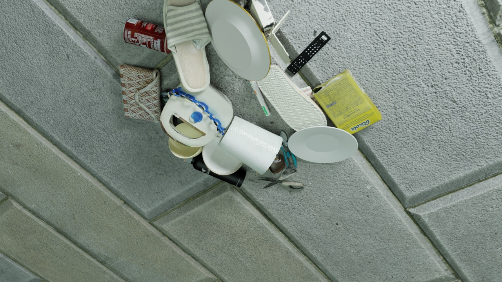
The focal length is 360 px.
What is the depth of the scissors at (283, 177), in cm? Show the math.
Opposite edges: (258, 178), (304, 187)
Actual size parallel to the image plane ~ 16.0 cm
Apparent size = sqrt((304 - 258)**2 + (187 - 178)**2) = 47 px
Distance from the camera = focal length * actual size / apparent size = 360 * 16.0 / 47 = 122.6 cm
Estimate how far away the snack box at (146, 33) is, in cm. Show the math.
Opposite edges: (123, 29), (166, 40)
Actual size parallel to the image plane ~ 12.1 cm
Apparent size = sqrt((166 - 123)**2 + (40 - 29)**2) = 44 px
Distance from the camera = focal length * actual size / apparent size = 360 * 12.1 / 44 = 99.0 cm
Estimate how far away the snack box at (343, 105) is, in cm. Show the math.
Opposite edges: (328, 80), (364, 128)
Actual size parallel to the image plane ~ 17.2 cm
Apparent size = sqrt((364 - 328)**2 + (128 - 80)**2) = 60 px
Distance from the camera = focal length * actual size / apparent size = 360 * 17.2 / 60 = 103.2 cm
